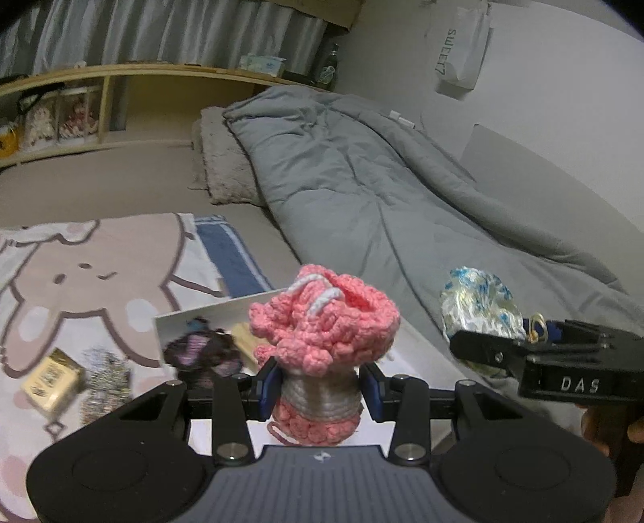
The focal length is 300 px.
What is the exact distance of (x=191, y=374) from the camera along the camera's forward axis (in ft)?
0.883

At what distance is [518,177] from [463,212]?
0.895ft

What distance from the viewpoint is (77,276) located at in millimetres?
351

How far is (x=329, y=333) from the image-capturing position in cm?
10.6

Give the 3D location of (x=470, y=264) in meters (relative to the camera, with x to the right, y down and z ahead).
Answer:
(0.234, -0.049, 0.431)

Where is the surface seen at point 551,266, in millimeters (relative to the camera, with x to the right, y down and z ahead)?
(489, -61, 502)

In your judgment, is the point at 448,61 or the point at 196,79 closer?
the point at 448,61

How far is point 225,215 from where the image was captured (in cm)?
66.3

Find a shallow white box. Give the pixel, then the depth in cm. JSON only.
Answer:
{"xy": [176, 322], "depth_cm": 31.6}

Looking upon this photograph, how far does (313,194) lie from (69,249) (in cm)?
49.0

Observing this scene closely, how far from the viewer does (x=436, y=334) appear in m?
0.407

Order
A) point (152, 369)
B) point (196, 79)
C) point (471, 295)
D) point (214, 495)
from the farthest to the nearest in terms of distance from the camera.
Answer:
point (196, 79) > point (152, 369) > point (471, 295) > point (214, 495)

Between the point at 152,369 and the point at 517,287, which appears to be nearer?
the point at 152,369

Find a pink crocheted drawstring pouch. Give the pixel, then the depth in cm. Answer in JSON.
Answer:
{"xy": [322, 334], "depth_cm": 10.7}

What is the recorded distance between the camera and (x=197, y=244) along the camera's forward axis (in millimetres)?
483

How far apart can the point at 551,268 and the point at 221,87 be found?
1.326m

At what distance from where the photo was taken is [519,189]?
69.0cm

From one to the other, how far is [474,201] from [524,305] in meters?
0.336

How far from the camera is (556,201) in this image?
23.89 inches

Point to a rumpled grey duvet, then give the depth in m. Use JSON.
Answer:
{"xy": [382, 192], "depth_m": 0.603}

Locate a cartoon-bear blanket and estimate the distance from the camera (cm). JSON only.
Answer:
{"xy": [92, 273], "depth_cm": 36.7}
